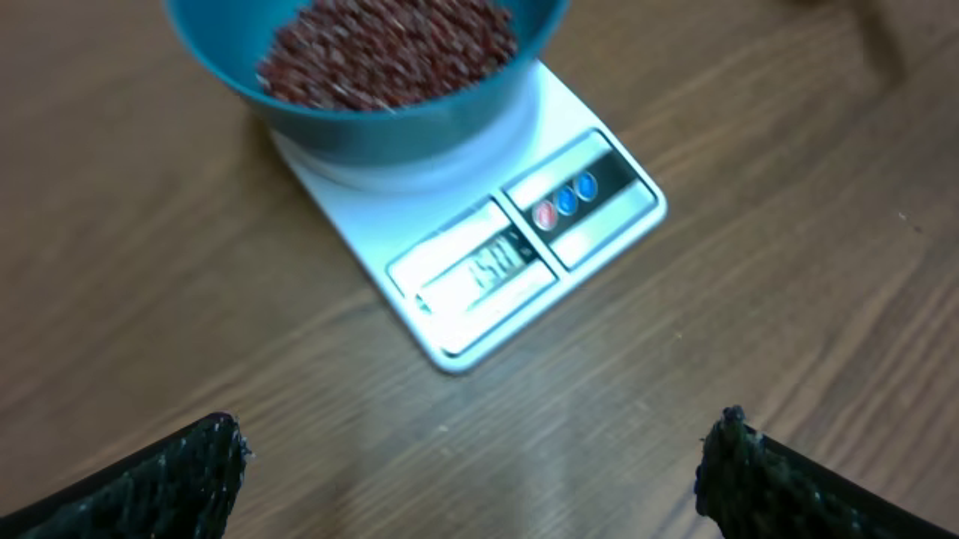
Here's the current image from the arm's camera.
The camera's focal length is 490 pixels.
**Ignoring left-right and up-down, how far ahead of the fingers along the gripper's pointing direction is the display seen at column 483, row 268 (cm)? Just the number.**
14.7

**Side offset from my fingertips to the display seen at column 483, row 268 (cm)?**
right 0.1

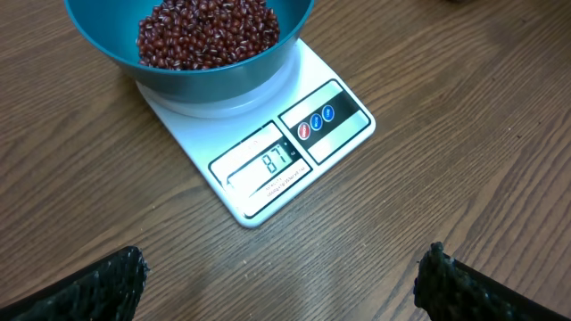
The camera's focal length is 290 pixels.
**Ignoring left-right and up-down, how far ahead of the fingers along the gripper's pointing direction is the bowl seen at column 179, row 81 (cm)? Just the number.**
10.9

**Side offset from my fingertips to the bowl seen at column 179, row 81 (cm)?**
left 6.5

